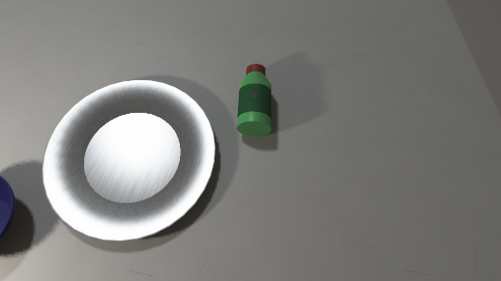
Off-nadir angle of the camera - 24°
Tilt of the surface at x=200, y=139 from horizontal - 17°
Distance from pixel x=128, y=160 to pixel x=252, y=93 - 8.0 inches
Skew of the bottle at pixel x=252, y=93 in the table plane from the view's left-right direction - 88°
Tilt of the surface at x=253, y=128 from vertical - 0°
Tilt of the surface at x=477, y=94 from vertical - 90°
